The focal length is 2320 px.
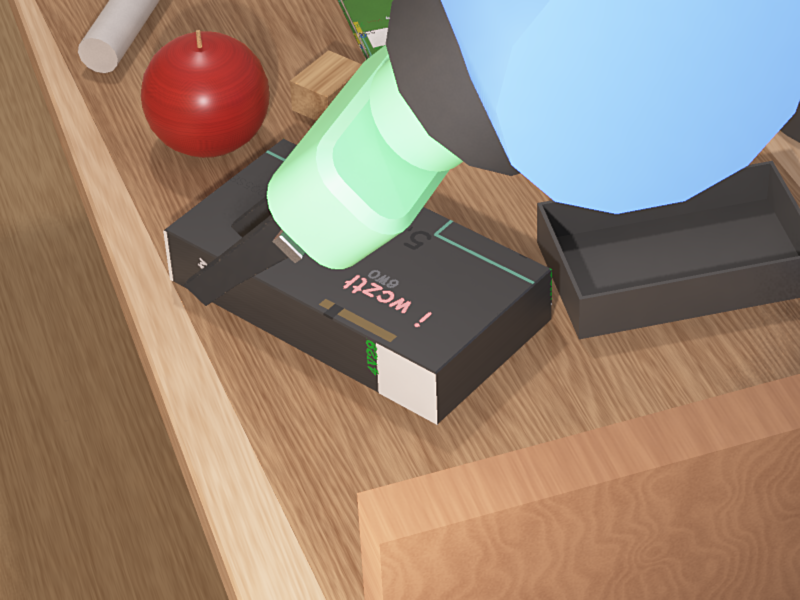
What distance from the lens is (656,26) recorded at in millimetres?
733

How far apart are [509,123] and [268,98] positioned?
1.831ft

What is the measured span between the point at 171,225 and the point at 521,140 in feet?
1.580

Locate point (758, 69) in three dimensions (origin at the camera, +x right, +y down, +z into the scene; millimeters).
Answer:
(117, -75, 755)

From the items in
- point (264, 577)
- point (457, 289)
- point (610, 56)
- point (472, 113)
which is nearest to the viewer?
point (610, 56)

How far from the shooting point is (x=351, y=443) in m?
1.133

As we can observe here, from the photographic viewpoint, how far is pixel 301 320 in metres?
1.166

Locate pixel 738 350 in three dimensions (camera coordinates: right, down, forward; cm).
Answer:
(17.1, 2.5, 117.2)

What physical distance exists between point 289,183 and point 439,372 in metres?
0.280

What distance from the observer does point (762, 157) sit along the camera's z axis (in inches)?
50.59

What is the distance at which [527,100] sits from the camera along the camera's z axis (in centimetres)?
73.9

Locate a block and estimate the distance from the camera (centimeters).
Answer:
(321, 84), 131.3 centimeters

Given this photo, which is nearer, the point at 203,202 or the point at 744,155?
the point at 744,155

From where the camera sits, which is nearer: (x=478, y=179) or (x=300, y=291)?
(x=300, y=291)

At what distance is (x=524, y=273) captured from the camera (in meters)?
1.167

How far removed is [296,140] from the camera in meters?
1.311

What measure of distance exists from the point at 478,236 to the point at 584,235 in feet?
0.247

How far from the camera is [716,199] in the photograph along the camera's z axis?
1.245m
